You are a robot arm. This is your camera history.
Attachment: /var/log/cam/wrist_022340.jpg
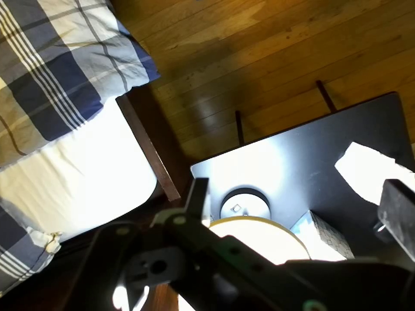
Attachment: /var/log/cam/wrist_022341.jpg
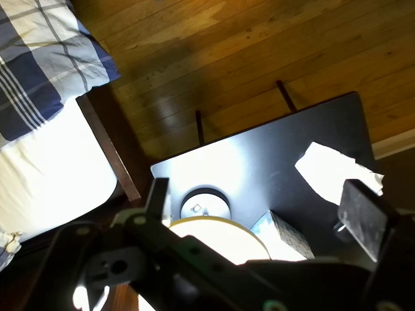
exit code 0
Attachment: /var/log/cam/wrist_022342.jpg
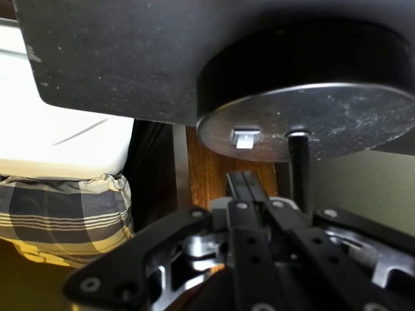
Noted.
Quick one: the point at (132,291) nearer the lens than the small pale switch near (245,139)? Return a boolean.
True
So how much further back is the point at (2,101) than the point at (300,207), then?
Roughly 9.2in
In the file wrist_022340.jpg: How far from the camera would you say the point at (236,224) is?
Roughly 19.7in
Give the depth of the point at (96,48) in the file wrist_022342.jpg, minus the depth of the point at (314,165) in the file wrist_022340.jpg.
-21.4in
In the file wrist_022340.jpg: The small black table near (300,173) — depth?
Roughly 28.1in
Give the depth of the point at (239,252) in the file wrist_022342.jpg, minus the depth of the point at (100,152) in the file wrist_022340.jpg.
-29.2in
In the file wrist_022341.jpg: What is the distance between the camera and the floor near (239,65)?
Roughly 51.0in
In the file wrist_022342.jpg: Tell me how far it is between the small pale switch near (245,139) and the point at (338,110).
Roughly 2.1in
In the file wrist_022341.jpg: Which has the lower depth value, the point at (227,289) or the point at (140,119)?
The point at (227,289)
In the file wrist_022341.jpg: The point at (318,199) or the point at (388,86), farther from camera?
The point at (388,86)
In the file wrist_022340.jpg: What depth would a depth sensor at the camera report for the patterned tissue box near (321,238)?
Roughly 25.2in
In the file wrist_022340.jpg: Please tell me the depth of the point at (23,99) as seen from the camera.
Roughly 29.6in
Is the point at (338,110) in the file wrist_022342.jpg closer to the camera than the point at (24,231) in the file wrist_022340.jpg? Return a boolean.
True
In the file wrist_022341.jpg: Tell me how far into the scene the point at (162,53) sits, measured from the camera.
Roughly 50.3in
